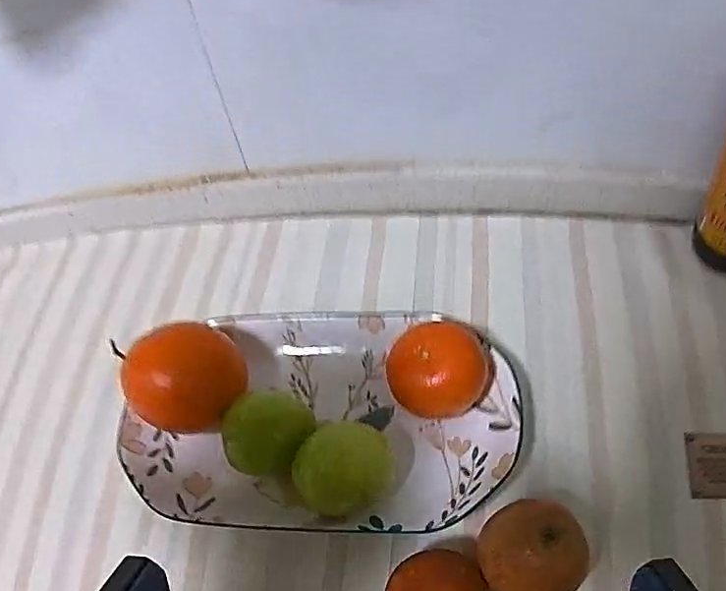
The distance from the camera to point x=227, y=426 comes out to thirty-six centimetres.
The camera is separated from point x=0, y=76 by forty-three centimetres.
The distance from the camera to point x=339, y=107 comes out to forty-six centimetres.
Checking point x=472, y=375 against point x=34, y=292, the farther from the camera turns out to be point x=34, y=292.
Point x=508, y=39 sits thirty-nine centimetres from the camera.
Point x=150, y=440 lies at roughly forty centimetres from the camera.
Measured point to point, point x=34, y=292 and point x=227, y=426 are thirty-two centimetres apart.
